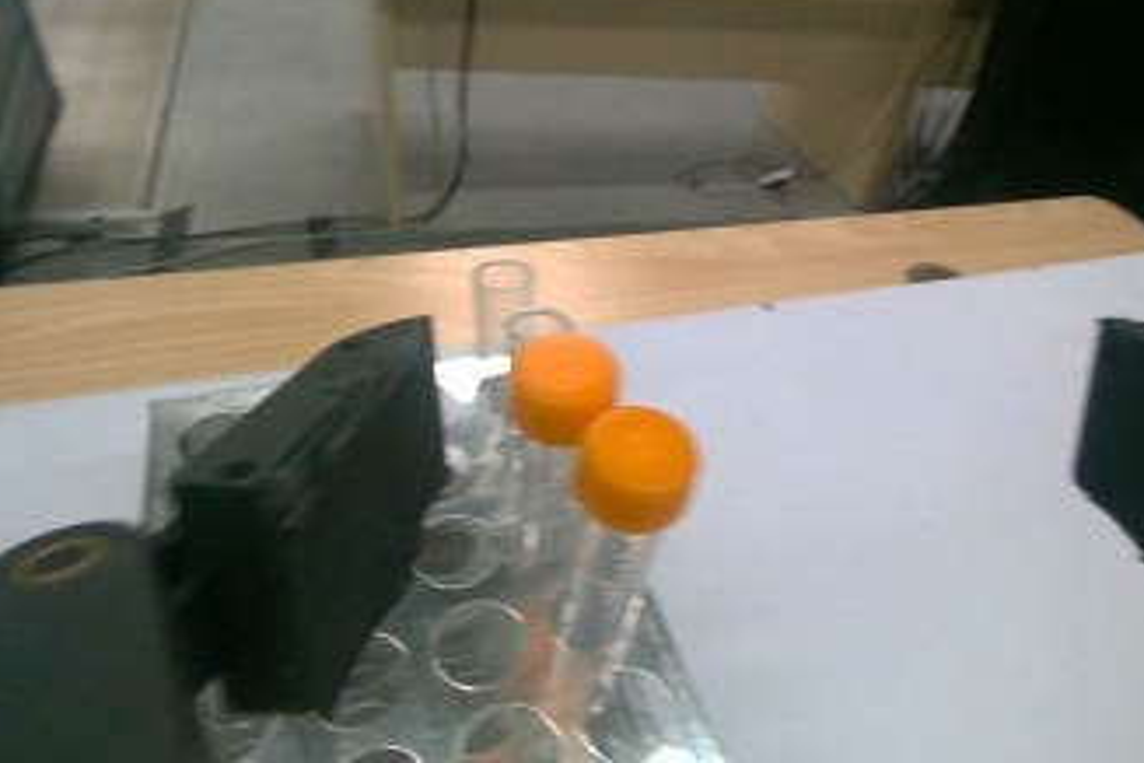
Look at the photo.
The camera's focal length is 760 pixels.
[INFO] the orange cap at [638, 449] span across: 17mm
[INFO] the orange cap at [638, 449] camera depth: 115mm
